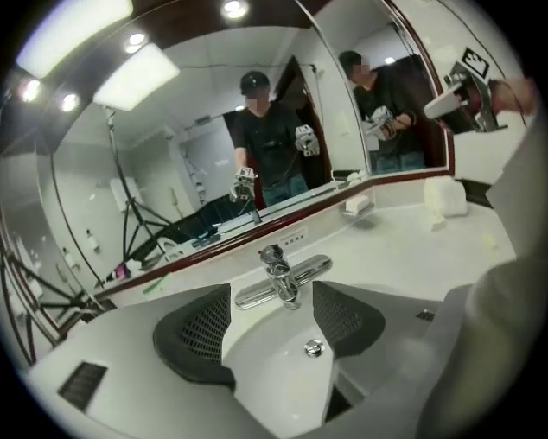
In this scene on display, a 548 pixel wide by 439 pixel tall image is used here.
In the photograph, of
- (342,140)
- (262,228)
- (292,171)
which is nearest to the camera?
(262,228)

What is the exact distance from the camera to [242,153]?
2.754ft

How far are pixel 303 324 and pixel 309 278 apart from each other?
0.373ft

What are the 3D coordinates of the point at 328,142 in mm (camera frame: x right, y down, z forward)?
(433, -618, 907)

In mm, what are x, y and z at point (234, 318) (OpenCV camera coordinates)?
(-91, 231, 254)

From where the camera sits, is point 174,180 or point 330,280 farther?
point 174,180

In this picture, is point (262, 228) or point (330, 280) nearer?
point (330, 280)

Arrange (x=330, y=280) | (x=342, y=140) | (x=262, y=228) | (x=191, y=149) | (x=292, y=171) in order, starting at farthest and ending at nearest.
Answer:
(x=191, y=149) → (x=292, y=171) → (x=342, y=140) → (x=262, y=228) → (x=330, y=280)

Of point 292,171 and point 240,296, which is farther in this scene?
point 292,171

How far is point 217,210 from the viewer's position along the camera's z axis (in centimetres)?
236.0

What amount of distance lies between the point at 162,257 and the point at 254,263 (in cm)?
88.6

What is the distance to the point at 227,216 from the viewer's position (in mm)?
2467

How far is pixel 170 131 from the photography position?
1306 mm

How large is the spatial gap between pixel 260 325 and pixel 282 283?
11.2 cm

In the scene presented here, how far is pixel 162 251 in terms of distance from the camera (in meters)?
0.825

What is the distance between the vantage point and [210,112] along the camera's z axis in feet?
4.635

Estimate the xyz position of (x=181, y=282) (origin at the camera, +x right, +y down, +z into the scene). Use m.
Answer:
(-0.292, 0.199, 0.336)

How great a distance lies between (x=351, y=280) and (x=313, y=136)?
0.668 meters

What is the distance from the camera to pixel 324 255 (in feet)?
1.152

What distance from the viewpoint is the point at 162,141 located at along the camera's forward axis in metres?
1.217

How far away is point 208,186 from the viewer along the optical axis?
212.9cm

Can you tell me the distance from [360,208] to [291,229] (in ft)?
0.698

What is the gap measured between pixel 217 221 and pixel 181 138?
158.8 centimetres
